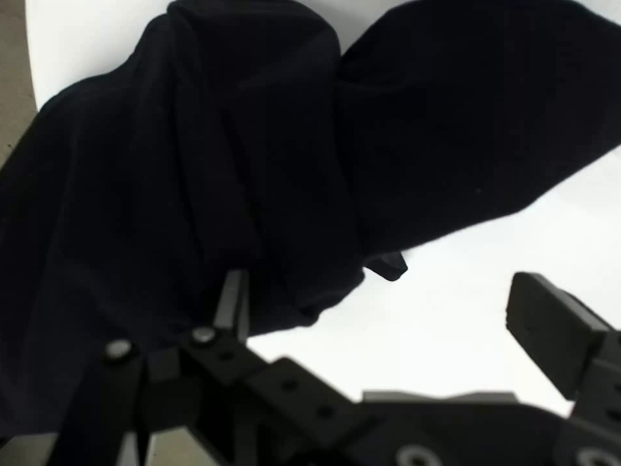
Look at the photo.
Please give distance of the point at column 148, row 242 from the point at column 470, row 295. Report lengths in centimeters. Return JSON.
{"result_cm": 29.9}
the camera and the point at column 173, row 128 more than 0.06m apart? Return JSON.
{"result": true}
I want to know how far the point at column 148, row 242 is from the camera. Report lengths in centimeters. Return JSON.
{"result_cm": 15.7}
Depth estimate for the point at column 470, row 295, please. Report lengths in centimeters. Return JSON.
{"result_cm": 38.9}
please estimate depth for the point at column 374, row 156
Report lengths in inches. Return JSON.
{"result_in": 6.0}
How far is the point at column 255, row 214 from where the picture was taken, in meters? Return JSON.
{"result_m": 0.154}
